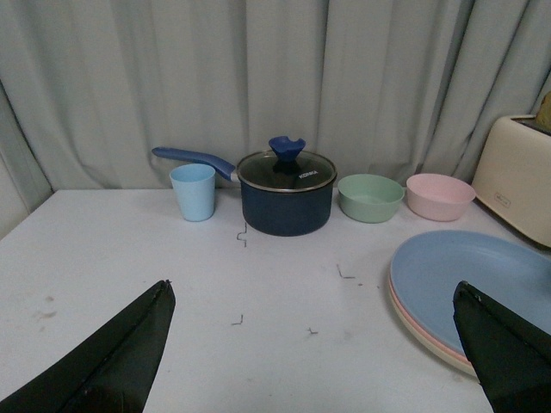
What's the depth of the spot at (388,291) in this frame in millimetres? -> 467 mm, roughly.
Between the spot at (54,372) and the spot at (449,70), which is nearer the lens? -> The spot at (54,372) is nearer the lens.
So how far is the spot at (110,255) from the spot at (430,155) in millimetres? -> They're about 606 mm apart.
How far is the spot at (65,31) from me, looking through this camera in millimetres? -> About 526 mm.
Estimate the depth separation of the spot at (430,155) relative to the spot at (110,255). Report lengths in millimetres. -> About 146 mm further away.
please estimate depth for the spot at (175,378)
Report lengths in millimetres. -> Its depth is about 355 mm.
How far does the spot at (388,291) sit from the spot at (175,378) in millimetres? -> Estimated: 289 mm.
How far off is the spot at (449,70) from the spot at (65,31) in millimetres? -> Somewhere around 629 mm.
